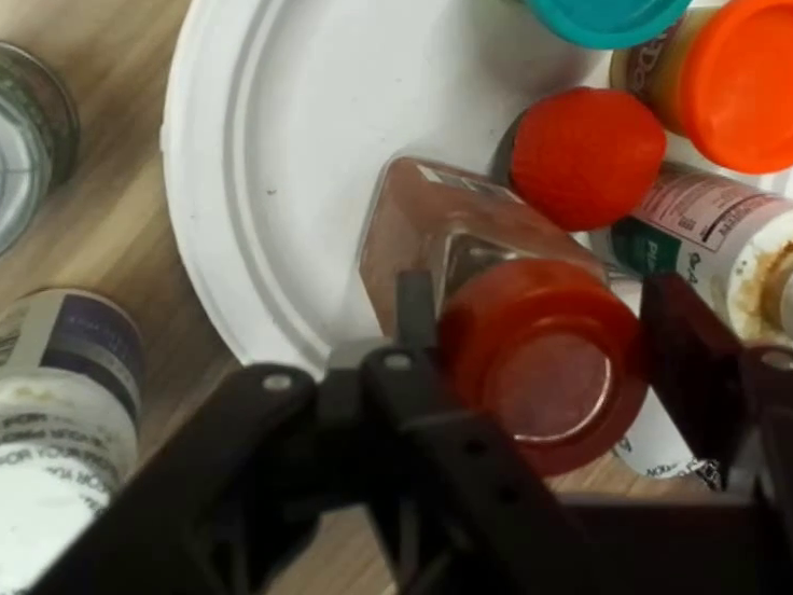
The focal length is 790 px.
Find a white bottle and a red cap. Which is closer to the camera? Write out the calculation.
White bottle: at (760, 248), depth ≈ 20.2 cm
Red cap: at (539, 329), depth ≈ 15.2 cm
Compare the depths: 15.2 < 20.2
Closer to the camera: red cap
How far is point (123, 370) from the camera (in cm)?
20.6
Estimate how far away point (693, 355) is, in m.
0.140
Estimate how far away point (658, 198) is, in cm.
24.0
